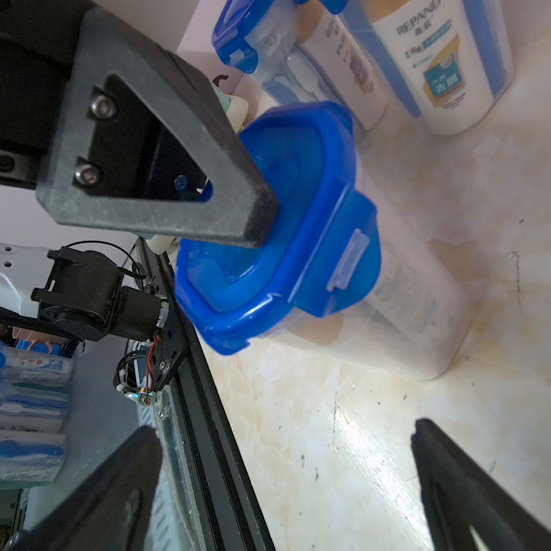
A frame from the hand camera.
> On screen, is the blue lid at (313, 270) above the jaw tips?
Yes.
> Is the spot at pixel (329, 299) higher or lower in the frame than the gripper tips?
Higher.
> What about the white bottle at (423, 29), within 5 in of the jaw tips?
No.
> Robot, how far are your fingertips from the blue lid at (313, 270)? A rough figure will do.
5 cm.
